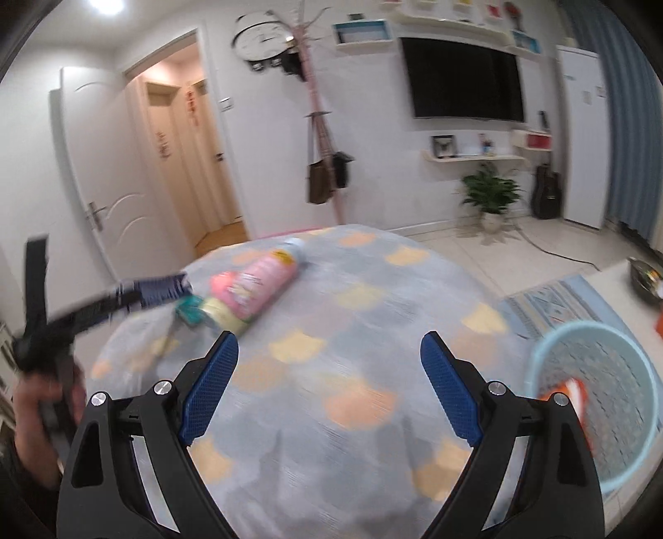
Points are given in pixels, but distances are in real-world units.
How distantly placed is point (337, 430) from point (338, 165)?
151.1cm

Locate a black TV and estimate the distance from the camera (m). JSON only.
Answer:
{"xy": [462, 78], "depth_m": 1.301}

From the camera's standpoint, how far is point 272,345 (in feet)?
0.87

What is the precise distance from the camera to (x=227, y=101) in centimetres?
143.8

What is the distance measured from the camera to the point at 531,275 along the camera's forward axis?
50.68 inches

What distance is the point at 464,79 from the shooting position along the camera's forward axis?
1305mm

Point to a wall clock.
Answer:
[258, 38]

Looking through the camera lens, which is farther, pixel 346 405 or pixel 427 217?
pixel 427 217

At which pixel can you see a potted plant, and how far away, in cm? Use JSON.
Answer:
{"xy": [491, 196], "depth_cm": 160.9}

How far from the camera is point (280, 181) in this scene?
1766mm

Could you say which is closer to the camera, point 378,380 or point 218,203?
point 378,380

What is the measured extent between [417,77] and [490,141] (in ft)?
2.69

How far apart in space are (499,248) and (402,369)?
1837 millimetres

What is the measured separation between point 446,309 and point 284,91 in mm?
1778

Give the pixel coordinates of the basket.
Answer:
[597, 406]

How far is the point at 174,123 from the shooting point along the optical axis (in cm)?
257.4

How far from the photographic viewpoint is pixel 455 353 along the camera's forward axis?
0.678 feet

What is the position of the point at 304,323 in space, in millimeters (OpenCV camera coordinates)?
(-31, 61, 285)

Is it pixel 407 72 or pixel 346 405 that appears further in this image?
pixel 407 72

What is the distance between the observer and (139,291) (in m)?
0.23

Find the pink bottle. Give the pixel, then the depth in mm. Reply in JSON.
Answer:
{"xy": [253, 291], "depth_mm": 293}

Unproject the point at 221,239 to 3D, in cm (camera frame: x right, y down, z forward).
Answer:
(-137.8, -37.2, 298.5)
